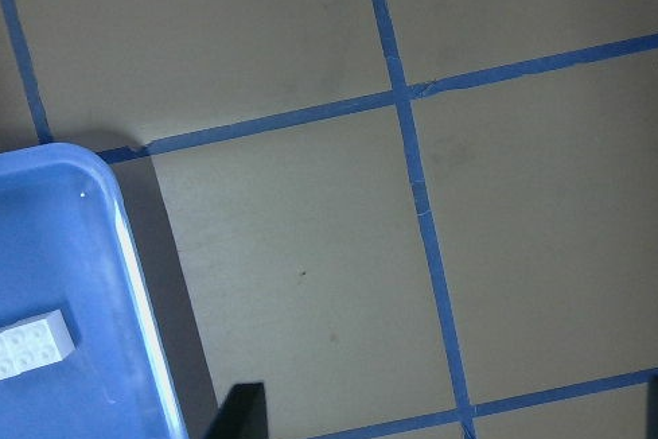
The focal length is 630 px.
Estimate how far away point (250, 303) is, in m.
0.448
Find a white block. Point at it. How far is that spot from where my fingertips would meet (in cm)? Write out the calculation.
Where the fingertips would meet: pixel (452, 392), depth ~ 16.0 cm
White block: pixel (34, 342), depth ~ 42.7 cm
Ahead = object depth - fingertip depth = 42.7 - 16.0 = 26.7 cm
Right of the fingertips ~ -26.7 cm
Down from the fingertips ~ 6.3 cm
Distance = sqrt(ahead**2 + right**2 + down**2) = sqrt(26.7**2 + (-26.7)**2 + 6.3**2) = 38.3 cm
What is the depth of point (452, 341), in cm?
45.6
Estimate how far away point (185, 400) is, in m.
0.458
